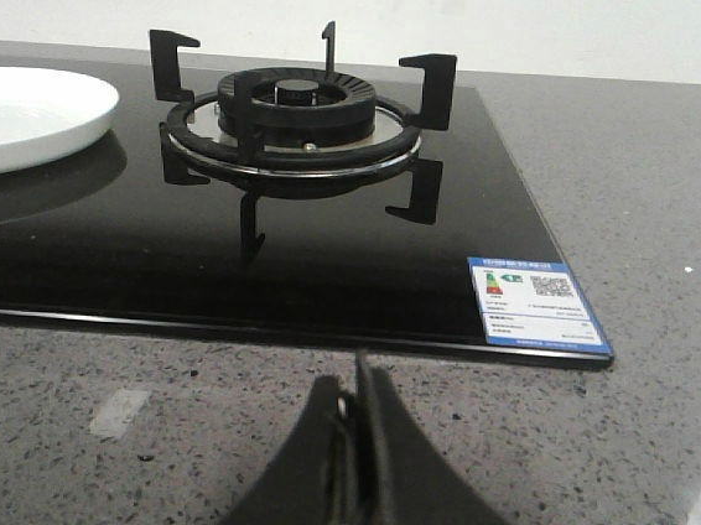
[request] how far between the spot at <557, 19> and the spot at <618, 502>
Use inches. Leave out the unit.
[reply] 23.8
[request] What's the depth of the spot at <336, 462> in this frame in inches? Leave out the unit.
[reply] 3.5
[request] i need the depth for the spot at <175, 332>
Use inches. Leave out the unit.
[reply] 9.2
